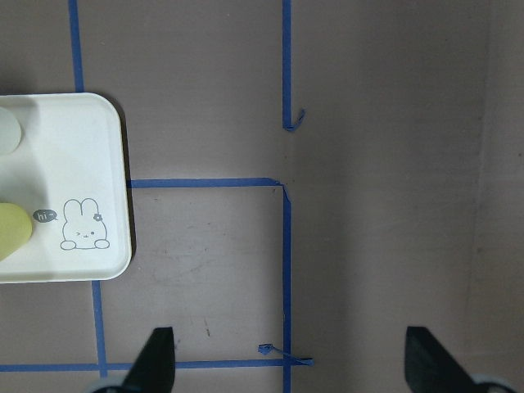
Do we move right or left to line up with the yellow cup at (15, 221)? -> left
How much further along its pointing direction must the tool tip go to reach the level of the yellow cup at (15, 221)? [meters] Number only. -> 0.265
